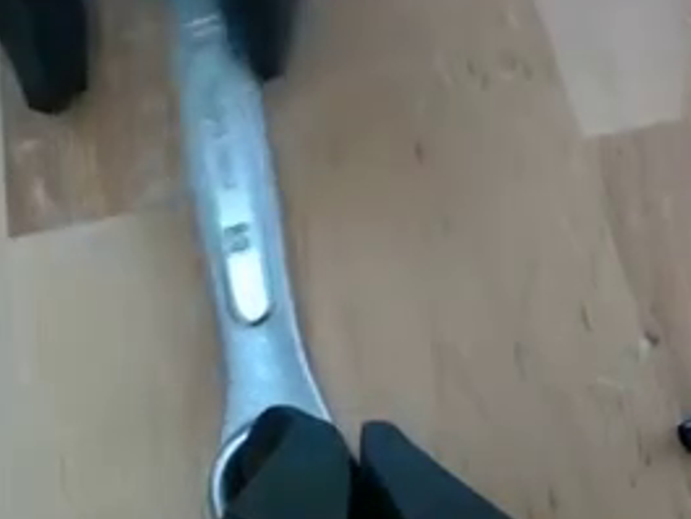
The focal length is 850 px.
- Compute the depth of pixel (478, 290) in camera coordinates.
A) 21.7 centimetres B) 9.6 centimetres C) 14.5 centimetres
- B
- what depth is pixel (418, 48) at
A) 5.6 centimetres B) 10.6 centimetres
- B
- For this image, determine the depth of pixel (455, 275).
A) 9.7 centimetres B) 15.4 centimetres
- A
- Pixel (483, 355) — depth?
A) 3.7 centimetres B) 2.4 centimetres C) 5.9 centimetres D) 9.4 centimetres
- D
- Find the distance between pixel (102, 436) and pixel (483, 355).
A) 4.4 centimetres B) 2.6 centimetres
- A
